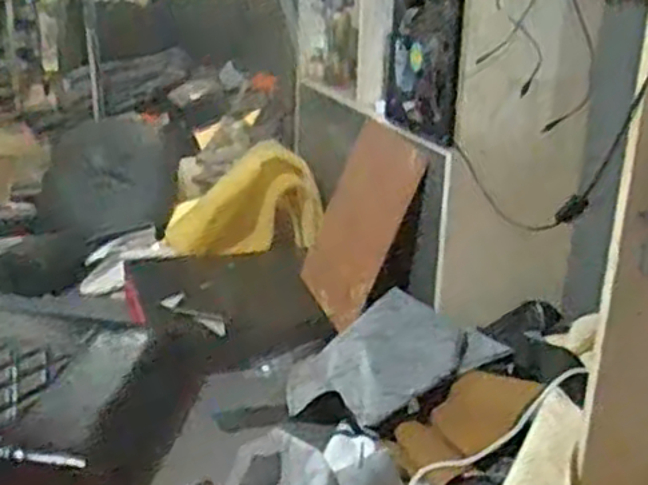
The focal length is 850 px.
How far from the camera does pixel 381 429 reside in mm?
1464

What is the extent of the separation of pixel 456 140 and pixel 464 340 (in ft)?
1.184

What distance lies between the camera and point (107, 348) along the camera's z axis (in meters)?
1.530

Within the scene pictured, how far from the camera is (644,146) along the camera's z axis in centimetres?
108.0

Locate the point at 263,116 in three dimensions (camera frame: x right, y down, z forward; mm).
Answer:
(-180, -373, 2574)

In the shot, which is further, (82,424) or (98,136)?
(98,136)

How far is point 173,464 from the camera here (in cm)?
143.5

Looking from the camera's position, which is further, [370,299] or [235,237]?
[235,237]

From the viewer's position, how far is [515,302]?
63.32 inches

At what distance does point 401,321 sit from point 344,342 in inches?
4.91

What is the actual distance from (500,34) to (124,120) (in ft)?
4.654

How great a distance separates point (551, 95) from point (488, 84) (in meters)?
0.144

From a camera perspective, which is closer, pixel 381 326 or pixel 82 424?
pixel 82 424

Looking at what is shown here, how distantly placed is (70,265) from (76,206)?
0.214 m

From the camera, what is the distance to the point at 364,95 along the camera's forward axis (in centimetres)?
196.5

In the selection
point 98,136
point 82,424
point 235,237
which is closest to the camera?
point 82,424

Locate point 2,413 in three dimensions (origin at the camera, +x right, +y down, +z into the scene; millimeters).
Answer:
(-509, 270, 1332)

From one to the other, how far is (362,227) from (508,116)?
39.9 centimetres

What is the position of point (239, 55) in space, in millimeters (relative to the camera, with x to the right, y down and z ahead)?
(-258, -570, 2645)

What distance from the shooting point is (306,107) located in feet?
7.806

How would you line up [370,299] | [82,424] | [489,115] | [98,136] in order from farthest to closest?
[98,136] → [370,299] → [489,115] → [82,424]

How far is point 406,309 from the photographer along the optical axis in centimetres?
163.2

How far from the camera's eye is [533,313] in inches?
63.00
